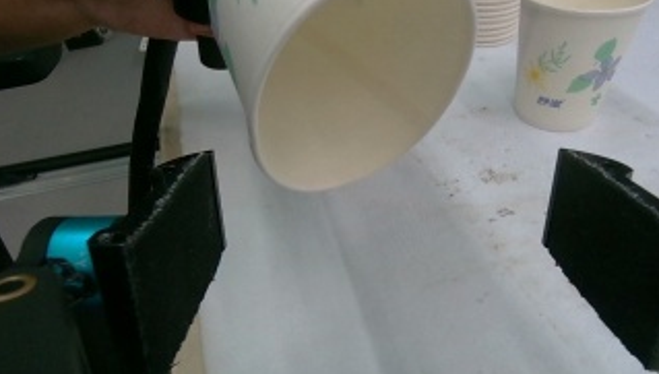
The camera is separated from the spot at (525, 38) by 26.9 cm.
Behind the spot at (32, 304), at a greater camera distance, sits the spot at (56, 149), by 136.8 cm.
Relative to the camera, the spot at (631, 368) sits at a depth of 16.3 cm.
